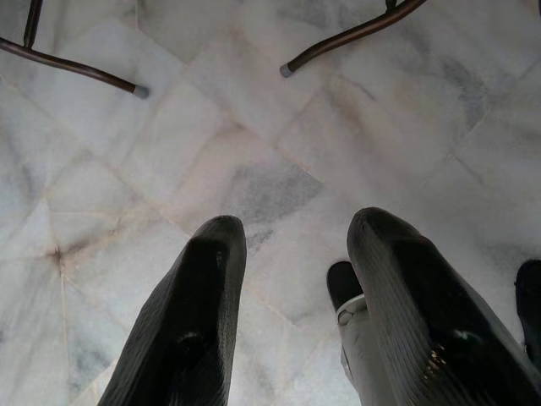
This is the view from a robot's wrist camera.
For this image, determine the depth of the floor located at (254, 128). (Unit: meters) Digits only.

0.739

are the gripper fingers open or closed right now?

open

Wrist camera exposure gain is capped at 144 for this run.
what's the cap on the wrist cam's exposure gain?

The exposure gain is capped at 144.

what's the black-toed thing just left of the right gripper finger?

a shoe

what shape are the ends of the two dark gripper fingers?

rounded, tapered tips

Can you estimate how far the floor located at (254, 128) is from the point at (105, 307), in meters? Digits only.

0.500

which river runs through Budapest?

The Danube runs through Budapest.

